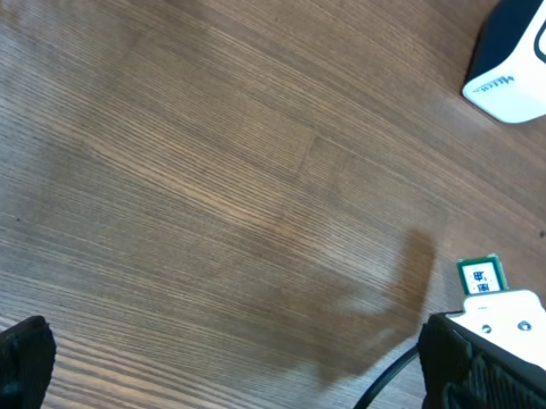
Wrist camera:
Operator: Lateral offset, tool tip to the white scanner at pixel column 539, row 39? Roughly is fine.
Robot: The TCP must translate sideways to align with the white scanner at pixel column 539, row 39, by 27 cm right.
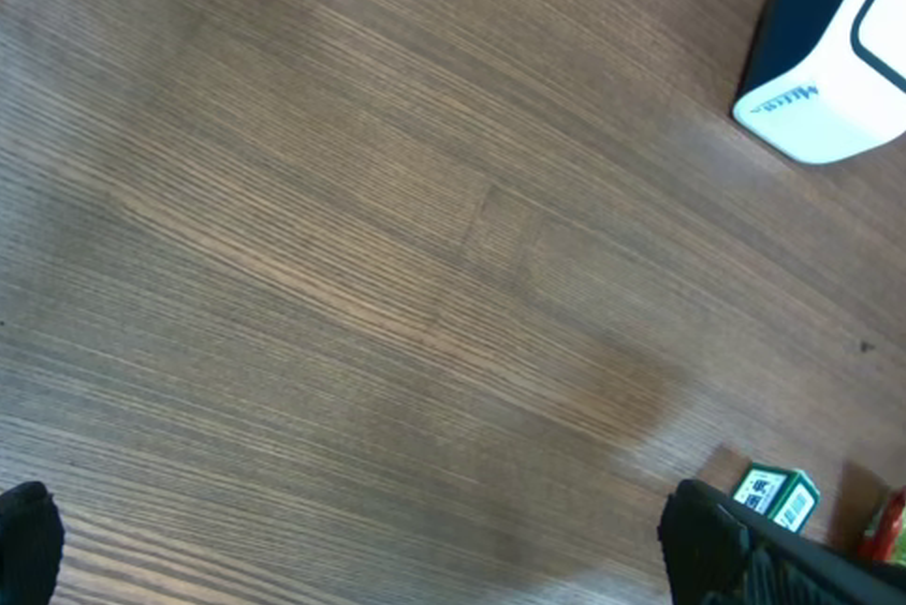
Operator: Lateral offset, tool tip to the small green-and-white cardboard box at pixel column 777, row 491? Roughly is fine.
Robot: The TCP must translate sideways to align with the small green-and-white cardboard box at pixel column 777, row 491, by 24 cm right.
